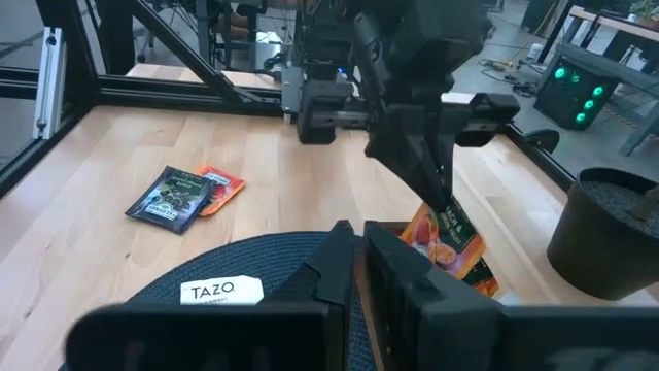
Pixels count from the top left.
axial distance tip to the orange sachet at (230, 184):
27.7 cm.
lateral correction for the orange sachet at (230, 184):
Left 12.8 cm.
